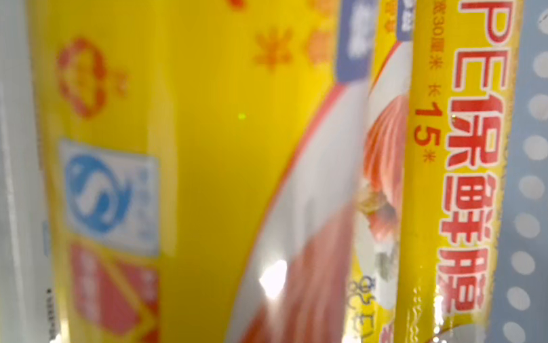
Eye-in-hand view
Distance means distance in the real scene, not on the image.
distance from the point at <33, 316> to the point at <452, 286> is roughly 12.8cm
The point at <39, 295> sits 11.1cm from the camera.
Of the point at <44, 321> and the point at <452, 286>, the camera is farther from the point at <452, 286>.
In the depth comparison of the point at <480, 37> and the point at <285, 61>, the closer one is the point at <285, 61>.
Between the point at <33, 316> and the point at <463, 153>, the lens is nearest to the point at <33, 316>.
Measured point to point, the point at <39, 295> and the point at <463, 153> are 12.7cm apart.
